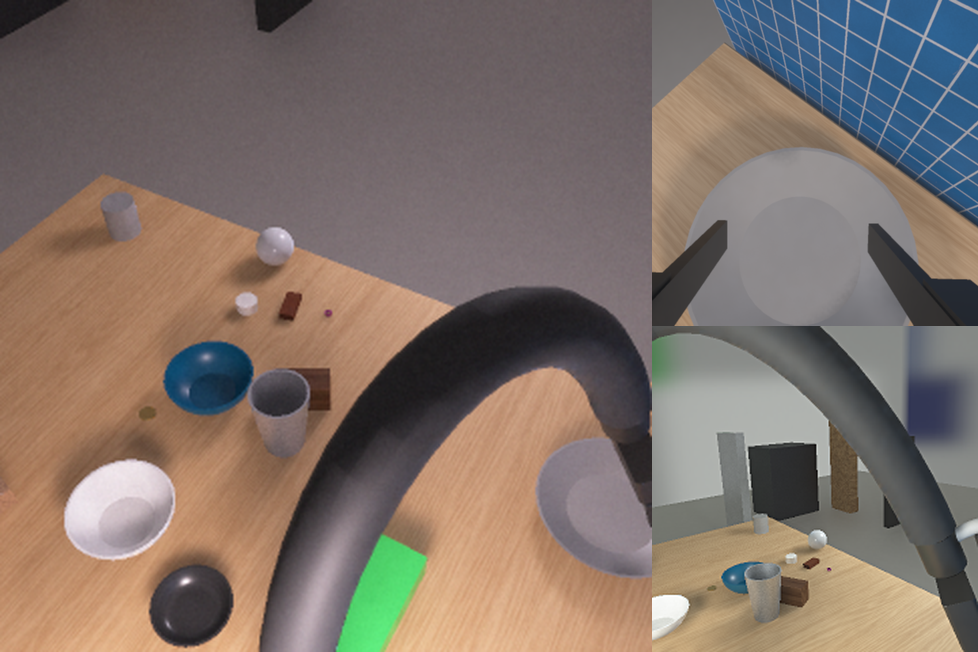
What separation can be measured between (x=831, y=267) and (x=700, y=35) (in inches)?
56.26

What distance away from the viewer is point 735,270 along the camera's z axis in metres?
0.22

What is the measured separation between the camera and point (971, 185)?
0.22m

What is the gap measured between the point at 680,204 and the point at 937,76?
0.22 meters

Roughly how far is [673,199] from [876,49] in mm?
209

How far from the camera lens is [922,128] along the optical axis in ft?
0.67

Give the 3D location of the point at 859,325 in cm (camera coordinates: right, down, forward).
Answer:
(3.1, 11.5, 20.1)

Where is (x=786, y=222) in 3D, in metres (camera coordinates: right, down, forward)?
(-0.024, 0.050, 0.234)

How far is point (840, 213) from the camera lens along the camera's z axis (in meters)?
0.23

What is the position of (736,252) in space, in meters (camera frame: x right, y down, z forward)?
(-0.065, 0.074, 0.227)

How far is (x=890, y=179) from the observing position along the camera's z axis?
9.71 inches

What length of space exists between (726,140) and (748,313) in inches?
5.91

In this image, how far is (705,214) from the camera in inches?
8.72

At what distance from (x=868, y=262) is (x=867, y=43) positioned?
156 millimetres

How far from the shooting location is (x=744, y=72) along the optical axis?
291mm

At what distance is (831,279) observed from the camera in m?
0.22

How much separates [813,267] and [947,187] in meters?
0.13

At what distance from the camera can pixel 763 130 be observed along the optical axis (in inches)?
10.53
